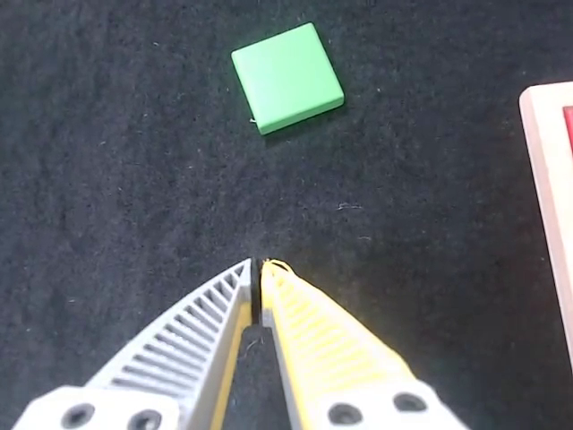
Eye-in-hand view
The camera sees the spot at (525, 69) at a depth of 6.2 inches.
The camera sees the spot at (465, 103) at a depth of 6.1 inches.
The camera sees the spot at (558, 289) at a depth of 5.6 inches.
The camera sees the spot at (23, 317) at a depth of 6.2 inches.
The camera sees the spot at (561, 228) at a depth of 5.6 inches.
The camera sees the spot at (482, 320) at a depth of 5.6 inches.
Relative to the camera, the spot at (474, 389) sits at a depth of 5.4 inches.
